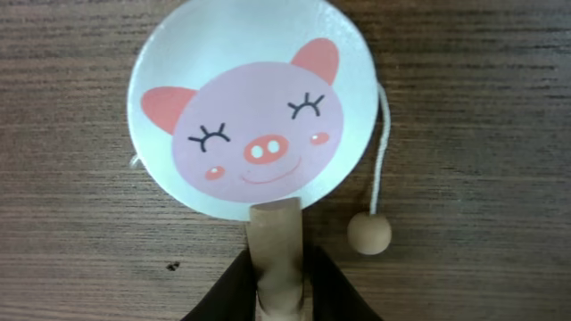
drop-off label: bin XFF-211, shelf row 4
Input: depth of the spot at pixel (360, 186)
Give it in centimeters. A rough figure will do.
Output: 8
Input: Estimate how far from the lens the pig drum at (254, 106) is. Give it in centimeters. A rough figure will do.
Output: 6
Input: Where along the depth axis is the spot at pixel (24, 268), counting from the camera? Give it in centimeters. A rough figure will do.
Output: 11
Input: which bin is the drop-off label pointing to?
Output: The drop-off bin is XFF-211.
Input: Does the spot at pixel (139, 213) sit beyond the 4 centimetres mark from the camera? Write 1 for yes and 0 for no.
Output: 1
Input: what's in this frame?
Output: A round white rattle drum with a cartoon pig face, a wooden handle and a bead on a cord lies on a dark wood-grain surface, with dark gripper tips at the handle.
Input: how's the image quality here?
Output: Slightly soft, dim toward the edges
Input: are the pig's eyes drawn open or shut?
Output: Drawn shut
